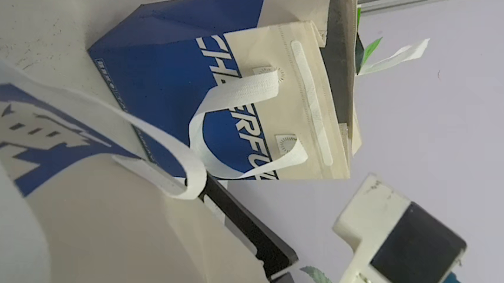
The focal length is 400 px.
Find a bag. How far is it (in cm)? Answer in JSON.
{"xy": [230, 68], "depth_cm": 39.6}
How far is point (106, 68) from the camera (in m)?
0.46
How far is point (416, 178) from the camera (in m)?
0.69
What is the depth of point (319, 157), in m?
0.43
